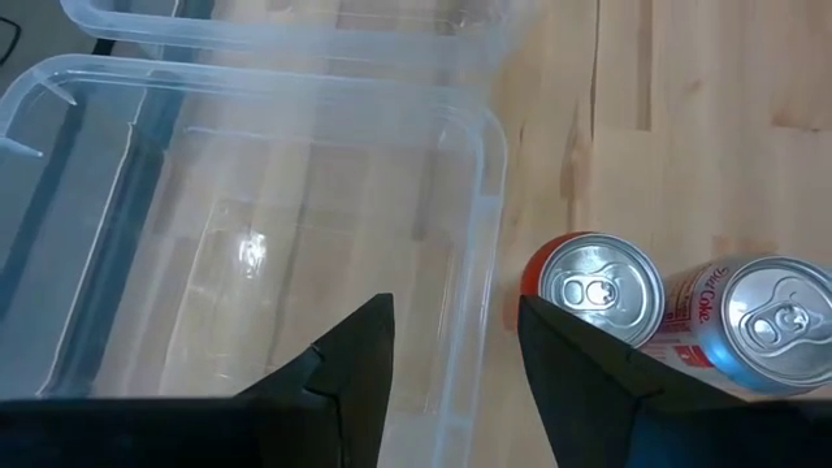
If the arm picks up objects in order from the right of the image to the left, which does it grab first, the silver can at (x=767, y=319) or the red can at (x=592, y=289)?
The silver can

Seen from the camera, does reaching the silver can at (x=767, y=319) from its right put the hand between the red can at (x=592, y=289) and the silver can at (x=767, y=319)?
No

